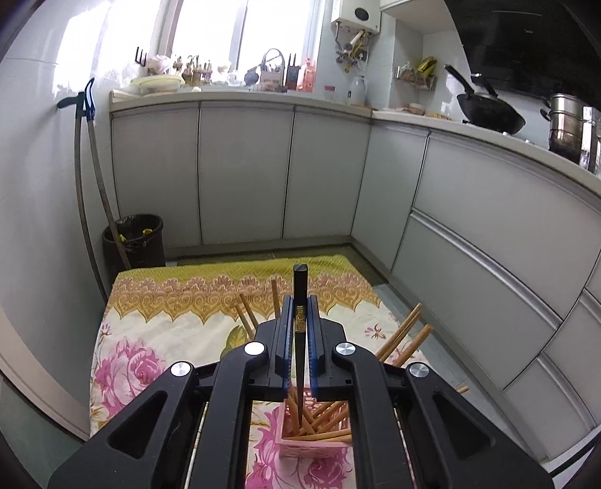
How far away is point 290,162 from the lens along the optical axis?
1011 millimetres

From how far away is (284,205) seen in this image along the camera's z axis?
111.1cm

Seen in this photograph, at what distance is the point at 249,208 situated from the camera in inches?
41.56

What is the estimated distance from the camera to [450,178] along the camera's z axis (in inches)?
26.56

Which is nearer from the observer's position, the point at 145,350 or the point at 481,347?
the point at 145,350

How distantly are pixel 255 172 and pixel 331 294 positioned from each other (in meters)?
0.683

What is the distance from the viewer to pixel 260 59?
1.235 meters

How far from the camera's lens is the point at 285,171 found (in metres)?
1.025

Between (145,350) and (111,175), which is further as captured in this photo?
(111,175)

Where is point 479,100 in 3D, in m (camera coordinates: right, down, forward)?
(0.686, -0.551, 0.582)

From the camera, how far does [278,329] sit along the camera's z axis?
91 mm

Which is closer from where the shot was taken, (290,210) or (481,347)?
(481,347)

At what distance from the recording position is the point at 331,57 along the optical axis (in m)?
1.240

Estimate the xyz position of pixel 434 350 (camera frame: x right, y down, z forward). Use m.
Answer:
(0.510, 0.403, 0.736)

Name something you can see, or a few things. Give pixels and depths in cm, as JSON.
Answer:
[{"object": "black chopstick", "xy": [300, 301], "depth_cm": 12.2}, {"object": "dark trash bin", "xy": [135, 241], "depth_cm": 64.1}, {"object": "floral cloth", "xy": [148, 339], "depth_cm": 32.9}, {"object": "pink slotted basket", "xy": [302, 447], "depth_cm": 17.0}]

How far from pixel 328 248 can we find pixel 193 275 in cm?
92.4

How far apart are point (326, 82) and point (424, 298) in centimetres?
143.6

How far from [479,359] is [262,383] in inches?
34.05
